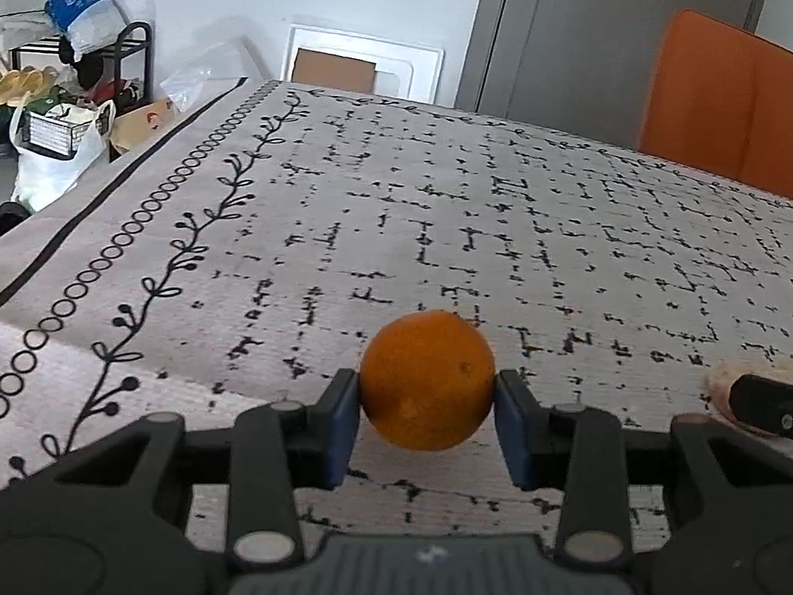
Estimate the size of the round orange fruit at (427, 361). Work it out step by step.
Real span ≈ 3.7 cm
Opposite edges: (427, 311), (427, 450)
Span in pixels = 450 - 311 = 139 px
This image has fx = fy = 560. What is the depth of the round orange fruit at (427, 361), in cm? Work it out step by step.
Distance from the camera = focal length · real span / span in pixels = 560 · 3.7 / 139 = 14.9 cm
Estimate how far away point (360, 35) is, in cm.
156.5
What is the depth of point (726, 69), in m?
0.70
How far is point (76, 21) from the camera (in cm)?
130.5
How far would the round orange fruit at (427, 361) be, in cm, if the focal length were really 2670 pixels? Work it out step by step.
Distance from the camera = focal length · real span / span in pixels = 2670 · 3.7 / 139 = 71.1 cm
